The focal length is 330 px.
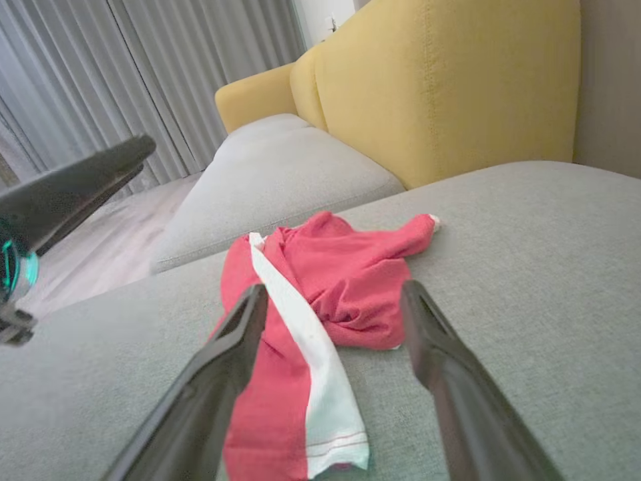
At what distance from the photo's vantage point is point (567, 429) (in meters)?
0.152

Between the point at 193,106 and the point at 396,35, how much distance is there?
3279 mm

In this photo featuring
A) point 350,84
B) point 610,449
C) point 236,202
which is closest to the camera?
point 610,449

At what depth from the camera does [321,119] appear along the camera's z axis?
166.1 cm

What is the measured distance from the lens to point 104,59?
10.279 ft

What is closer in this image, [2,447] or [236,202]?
[2,447]

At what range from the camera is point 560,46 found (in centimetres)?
53.3

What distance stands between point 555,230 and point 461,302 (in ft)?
0.429

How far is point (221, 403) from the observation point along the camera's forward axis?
0.071m

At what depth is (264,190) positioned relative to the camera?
74.2 centimetres

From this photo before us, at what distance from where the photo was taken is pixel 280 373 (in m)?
0.208

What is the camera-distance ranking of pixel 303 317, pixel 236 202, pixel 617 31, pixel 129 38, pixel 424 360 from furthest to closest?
pixel 129 38 → pixel 236 202 → pixel 617 31 → pixel 303 317 → pixel 424 360

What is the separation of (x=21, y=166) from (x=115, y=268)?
236.5 cm

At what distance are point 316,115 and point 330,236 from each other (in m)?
1.499

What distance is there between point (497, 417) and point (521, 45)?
64.4cm

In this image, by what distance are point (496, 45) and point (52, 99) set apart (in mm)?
3963

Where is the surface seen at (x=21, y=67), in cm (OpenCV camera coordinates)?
(-269.1, -155.4, 303.1)

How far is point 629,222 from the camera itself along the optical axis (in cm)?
27.4

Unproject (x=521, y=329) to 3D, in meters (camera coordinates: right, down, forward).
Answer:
(0.132, 0.058, 0.207)

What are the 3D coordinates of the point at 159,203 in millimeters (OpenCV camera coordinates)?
(-1330, -301, 2787)

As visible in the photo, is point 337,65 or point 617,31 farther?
point 337,65

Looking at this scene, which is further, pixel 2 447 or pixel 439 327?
pixel 2 447

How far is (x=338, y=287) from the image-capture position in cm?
23.3
